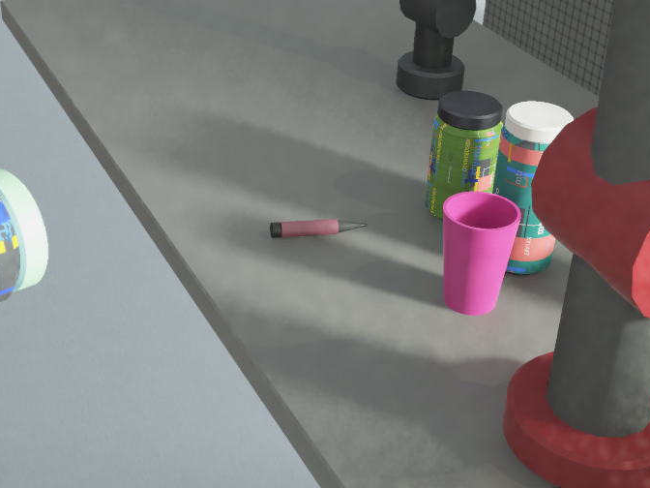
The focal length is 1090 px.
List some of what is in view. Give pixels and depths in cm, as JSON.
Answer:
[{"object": "cup", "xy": [476, 249], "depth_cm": 89.8}, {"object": "marker", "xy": [311, 228], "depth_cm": 103.3}]

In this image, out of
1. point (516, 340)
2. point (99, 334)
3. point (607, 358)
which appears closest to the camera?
point (607, 358)

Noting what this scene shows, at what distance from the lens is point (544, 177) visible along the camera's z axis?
721 mm

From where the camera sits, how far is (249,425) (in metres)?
2.152

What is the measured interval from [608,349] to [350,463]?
0.659ft

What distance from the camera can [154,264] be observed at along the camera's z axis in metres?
2.625

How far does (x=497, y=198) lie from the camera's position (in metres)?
0.935

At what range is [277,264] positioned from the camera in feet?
3.272

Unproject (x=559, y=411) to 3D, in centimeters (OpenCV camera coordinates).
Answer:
(16.9, 12.1, 77.5)

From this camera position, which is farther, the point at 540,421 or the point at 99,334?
the point at 99,334

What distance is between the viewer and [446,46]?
1.309 m

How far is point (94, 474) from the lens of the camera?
2020mm

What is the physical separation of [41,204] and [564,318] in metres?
2.281

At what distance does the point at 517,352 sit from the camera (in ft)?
2.950

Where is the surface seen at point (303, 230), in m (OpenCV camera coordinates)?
(-0.021, -0.012, 1.032)

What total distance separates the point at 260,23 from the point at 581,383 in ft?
2.981

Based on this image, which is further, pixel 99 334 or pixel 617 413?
pixel 99 334

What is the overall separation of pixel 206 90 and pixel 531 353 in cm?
59.2
